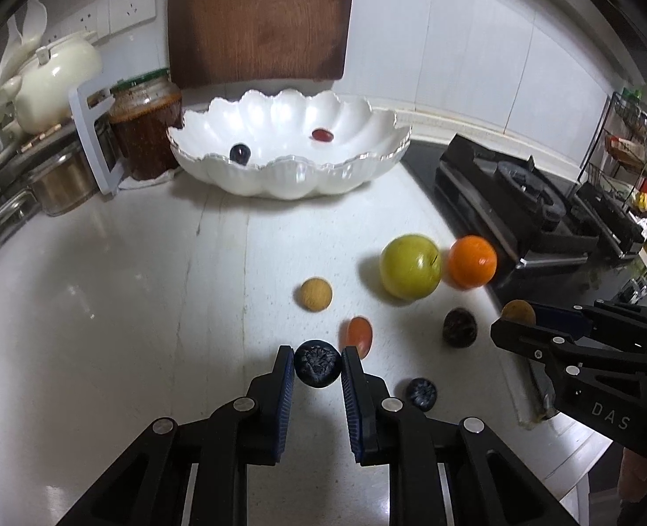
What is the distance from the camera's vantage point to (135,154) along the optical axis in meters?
0.264

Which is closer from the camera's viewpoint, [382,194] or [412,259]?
[412,259]

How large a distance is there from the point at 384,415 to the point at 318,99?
440mm

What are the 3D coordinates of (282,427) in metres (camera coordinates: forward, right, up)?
(0.070, -0.012, -0.049)

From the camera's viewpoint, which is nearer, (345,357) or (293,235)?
(345,357)

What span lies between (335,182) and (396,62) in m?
0.332

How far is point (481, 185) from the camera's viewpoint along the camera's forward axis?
27.5cm

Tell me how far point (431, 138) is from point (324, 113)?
226 millimetres

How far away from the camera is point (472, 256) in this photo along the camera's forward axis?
0.647 feet

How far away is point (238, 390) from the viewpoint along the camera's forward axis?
0.147 m

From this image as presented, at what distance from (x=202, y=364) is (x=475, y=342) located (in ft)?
0.651

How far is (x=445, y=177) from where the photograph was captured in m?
0.345

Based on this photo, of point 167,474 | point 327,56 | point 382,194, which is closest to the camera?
point 167,474

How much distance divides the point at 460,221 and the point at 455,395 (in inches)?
7.67

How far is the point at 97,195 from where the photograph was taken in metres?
0.287

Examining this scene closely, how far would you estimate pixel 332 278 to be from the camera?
21.1 centimetres

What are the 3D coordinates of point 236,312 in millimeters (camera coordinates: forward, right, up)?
(184, -62, -35)

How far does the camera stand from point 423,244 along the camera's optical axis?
0.180 meters

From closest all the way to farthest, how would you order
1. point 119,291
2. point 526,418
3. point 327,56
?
point 526,418
point 119,291
point 327,56

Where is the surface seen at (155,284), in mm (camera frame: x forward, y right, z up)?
(195, -140, -15)

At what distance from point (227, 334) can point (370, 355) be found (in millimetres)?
98

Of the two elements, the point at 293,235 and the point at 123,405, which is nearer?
the point at 123,405

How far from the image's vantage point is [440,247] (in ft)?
0.811
